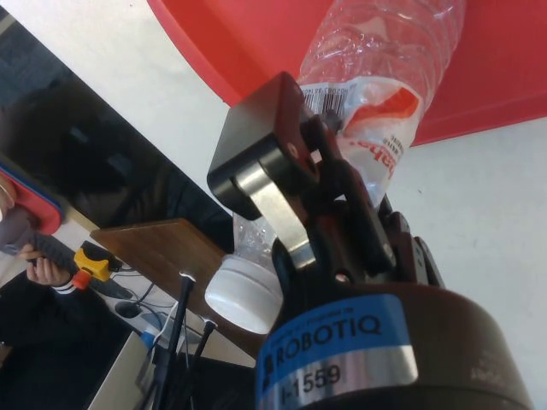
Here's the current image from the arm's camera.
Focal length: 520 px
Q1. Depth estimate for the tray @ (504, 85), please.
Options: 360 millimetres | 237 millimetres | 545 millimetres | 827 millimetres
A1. 360 millimetres

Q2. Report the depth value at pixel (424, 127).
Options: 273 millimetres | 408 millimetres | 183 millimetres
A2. 408 millimetres

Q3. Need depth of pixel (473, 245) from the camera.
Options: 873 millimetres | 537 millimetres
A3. 537 millimetres

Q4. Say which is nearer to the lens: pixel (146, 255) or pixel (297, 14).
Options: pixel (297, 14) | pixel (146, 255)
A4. pixel (297, 14)

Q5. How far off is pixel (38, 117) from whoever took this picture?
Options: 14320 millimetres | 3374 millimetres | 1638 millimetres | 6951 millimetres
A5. 1638 millimetres

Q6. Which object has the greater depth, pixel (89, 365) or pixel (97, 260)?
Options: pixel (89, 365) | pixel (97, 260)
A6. pixel (89, 365)

